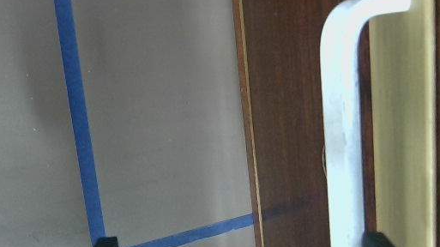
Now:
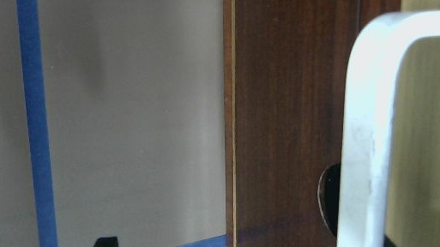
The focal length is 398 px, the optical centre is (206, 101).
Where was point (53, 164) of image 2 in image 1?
[95, 154]
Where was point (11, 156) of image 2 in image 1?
[60, 149]
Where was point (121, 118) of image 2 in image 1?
[150, 112]
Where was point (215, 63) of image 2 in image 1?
[230, 58]
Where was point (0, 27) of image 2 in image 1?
[44, 40]
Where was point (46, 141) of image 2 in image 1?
[88, 135]
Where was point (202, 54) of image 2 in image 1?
[217, 51]
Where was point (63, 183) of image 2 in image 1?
[105, 170]
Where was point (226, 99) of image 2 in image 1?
[241, 90]
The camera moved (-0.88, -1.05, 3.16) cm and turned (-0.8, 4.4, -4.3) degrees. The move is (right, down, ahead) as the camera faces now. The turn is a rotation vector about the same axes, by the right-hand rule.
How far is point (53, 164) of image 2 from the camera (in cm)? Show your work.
In image 1: (95, 154)
Lens distortion: small
Without the rotation = (95, 154) rotated by (0.8, -4.4, 4.3) degrees = (58, 140)
Parallax in y = 140 - 164 = -24 px
Pixels from centre = 140 - 101 = 39 px
Depth = (focal length · move down - pixels from centre · move ahead) / parallax = (398 · (-1.05) - 39 · 3.16) / (-24) = (-417.9 - 123.24) / (-24) = -541.14 / (-24) = 22.5 cm
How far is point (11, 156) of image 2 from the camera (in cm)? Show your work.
In image 1: (60, 149)
Lens distortion: small
Without the rotation = (60, 149) rotated by (0.8, -4.4, 4.3) degrees = (21, 132)
Parallax in y = 132 - 156 = -24 px
Pixels from centre = 132 - 101 = 31 px
Depth = (focal length · move down - pixels from centre · move ahead) / parallax = (398 · (-1.05) - 31 · 3.16) / (-24) = (-417.9 - 97.96) / (-24) = -515.86 / (-24) = 21.5 cm
